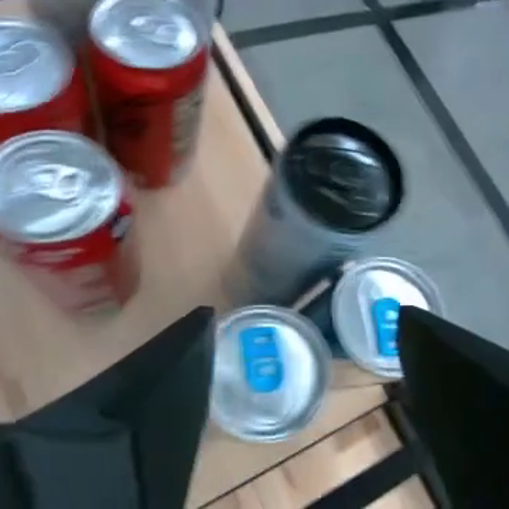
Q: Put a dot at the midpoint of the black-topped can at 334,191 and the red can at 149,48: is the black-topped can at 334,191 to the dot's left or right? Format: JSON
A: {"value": "right"}
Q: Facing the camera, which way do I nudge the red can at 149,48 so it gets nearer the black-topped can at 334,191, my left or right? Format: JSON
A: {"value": "left"}
